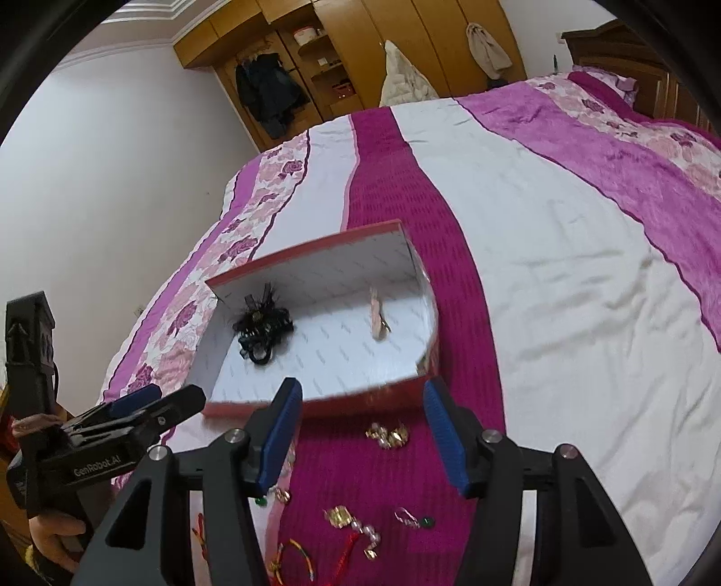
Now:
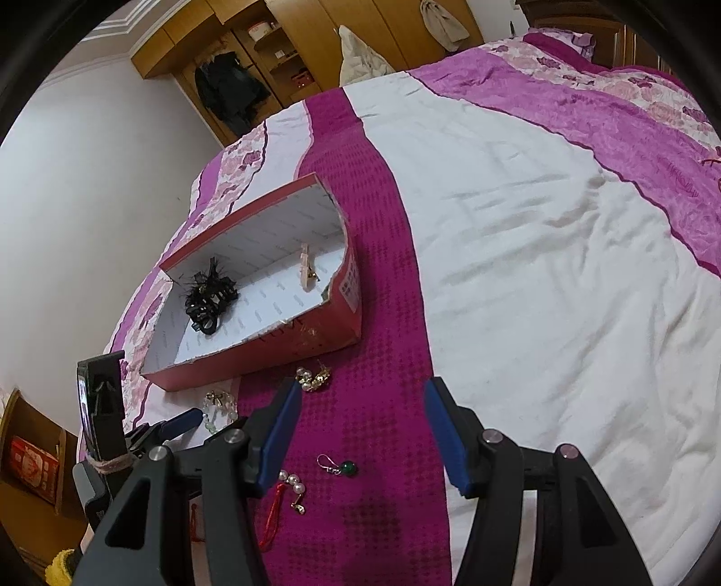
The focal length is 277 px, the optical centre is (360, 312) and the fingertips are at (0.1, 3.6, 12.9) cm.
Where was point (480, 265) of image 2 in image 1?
[551, 344]
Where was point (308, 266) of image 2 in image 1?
[380, 314]
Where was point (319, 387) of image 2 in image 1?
[397, 445]
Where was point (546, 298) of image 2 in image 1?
[601, 381]
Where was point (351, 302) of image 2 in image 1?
[436, 369]
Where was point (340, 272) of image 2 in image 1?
[434, 343]
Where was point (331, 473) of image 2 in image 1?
[408, 525]
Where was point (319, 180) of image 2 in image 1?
[401, 228]
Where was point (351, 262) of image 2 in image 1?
[438, 329]
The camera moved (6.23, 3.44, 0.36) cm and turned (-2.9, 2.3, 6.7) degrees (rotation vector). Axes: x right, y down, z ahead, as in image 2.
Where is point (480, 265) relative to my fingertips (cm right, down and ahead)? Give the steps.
Same point in image 1: (551, 344)
Lens distortion: too large to triangulate
Depth by eye ≈ 19.8 cm
Right of the camera ≈ 9.3 cm
Down from the camera ≈ -3.7 cm
Offset = (right, down, depth) − fingertips = (9.3, -3.7, 19.8) − (0.1, 3.6, 12.9) = (9.2, -7.3, 6.9) cm
Between the fingers? no
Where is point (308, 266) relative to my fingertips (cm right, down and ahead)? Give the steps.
Same point in image 1: (380, 314)
Lens distortion: small
Corrected for the turn = (380, 314) rotated by (2.9, -2.3, -6.7) degrees = (368, 298)
Parallax in x = 368 − 308 = 60 px
Pixels from centre = 368 − 360 = 8 px
Depth = (focal length × move right − pixels from centre × move ahead) ÷ parallax = (277 × 6.23 − 8 × 0.36) ÷ 60 = (1725.71 − 2.88) ÷ 60 = 1722.83 ÷ 60 = 28.7 cm
Right of the camera ≈ -5.5 cm
Down from the camera ≈ -5.0 cm
Offset = (right, down, depth) − fingertips = (-5.5, -5.0, 28.7) − (0.1, 3.6, 12.9) = (-5.6, -8.6, 15.8) cm
Between the fingers? no
